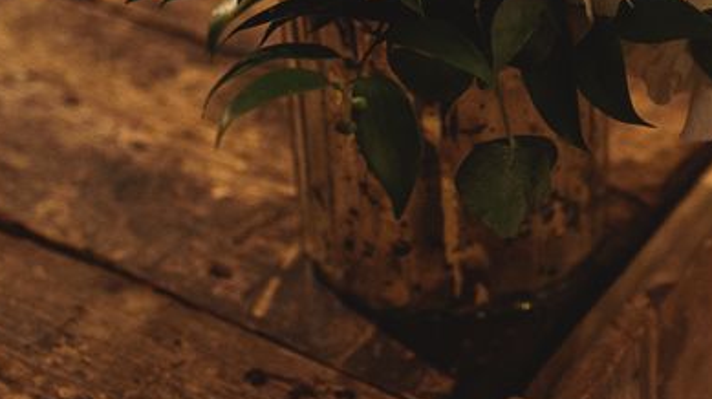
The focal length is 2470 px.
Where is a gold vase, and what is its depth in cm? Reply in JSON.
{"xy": [436, 207], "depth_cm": 86.1}
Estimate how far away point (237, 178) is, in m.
0.99
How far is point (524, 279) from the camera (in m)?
0.90
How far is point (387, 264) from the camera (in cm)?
88.9
